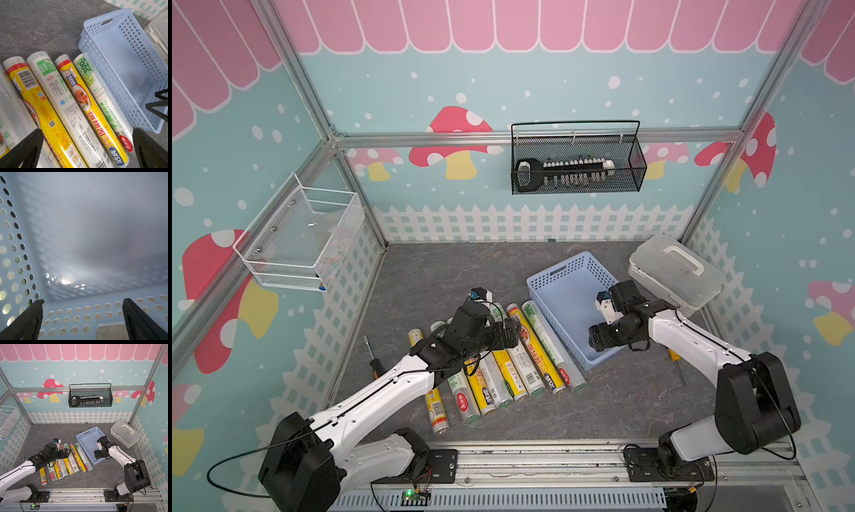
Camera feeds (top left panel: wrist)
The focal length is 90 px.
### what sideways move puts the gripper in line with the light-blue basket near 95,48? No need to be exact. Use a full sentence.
The left/right gap between the gripper fingers and the light-blue basket near 95,48 measures 3 cm to the right.

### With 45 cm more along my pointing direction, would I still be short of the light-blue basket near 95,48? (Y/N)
N

